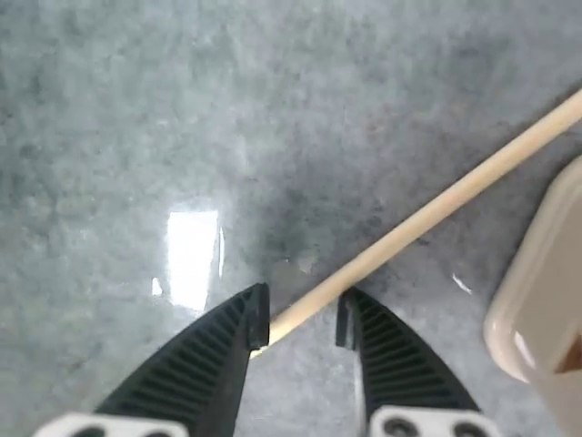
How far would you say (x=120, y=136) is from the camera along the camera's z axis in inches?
4.15

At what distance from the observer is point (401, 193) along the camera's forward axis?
0.11m

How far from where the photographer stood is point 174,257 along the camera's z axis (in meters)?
0.12

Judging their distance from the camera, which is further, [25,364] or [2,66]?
[25,364]

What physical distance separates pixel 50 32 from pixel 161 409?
9.0 centimetres

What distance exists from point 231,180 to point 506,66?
0.07m

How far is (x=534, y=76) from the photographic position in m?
0.10

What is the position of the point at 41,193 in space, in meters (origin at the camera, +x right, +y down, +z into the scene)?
(-0.070, -0.007, 0.112)

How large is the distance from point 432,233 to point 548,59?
0.05 meters

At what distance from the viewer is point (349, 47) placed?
9.6 centimetres

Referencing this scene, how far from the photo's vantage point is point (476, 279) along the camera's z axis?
113 millimetres

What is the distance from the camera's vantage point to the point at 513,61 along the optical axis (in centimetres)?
9.5

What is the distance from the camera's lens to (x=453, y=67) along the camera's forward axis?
0.316 feet

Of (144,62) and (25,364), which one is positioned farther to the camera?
(25,364)

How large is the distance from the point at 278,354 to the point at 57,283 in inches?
2.69

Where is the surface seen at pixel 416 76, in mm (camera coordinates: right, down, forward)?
(28, -34, 97)

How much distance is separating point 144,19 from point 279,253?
0.219ft

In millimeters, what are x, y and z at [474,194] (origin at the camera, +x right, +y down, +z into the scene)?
(45, -6, 106)

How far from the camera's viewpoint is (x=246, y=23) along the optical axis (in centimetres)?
9.7

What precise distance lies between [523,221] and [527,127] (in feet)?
0.08
